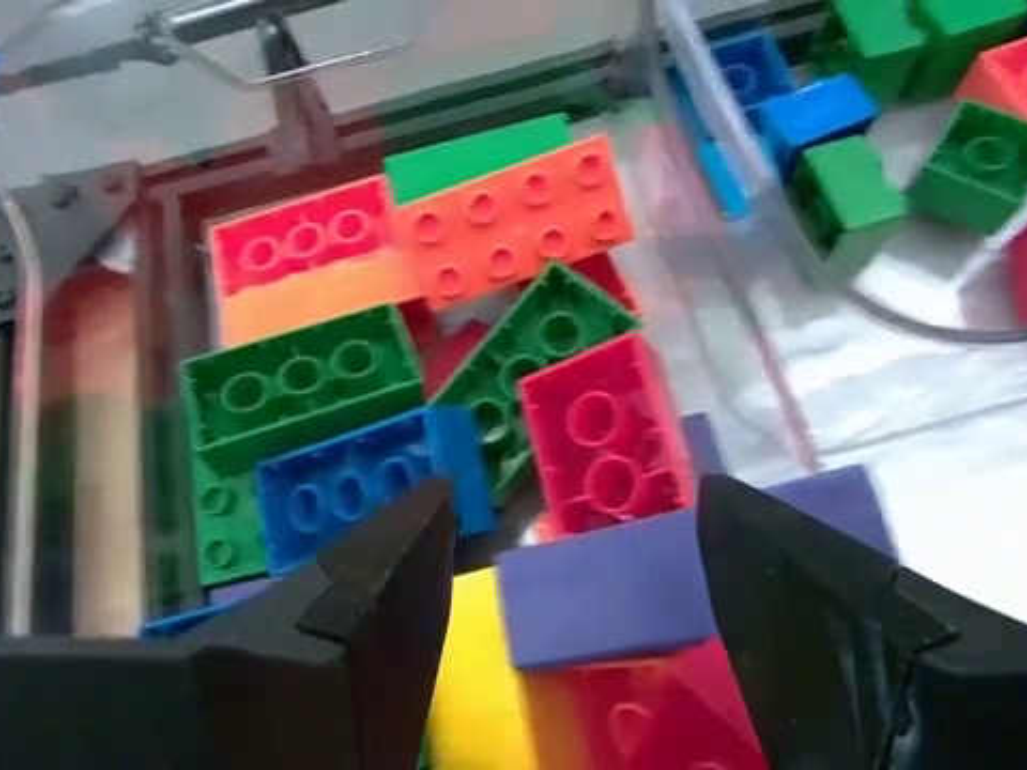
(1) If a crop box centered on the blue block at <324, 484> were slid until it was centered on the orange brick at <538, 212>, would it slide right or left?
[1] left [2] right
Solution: [2] right
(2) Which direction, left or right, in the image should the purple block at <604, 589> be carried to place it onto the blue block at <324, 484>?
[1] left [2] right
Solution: [1] left
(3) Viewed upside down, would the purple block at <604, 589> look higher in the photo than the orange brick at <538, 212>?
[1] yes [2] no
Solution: [1] yes
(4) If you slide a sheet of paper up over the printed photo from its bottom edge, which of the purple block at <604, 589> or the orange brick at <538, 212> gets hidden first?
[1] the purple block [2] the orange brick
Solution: [1] the purple block
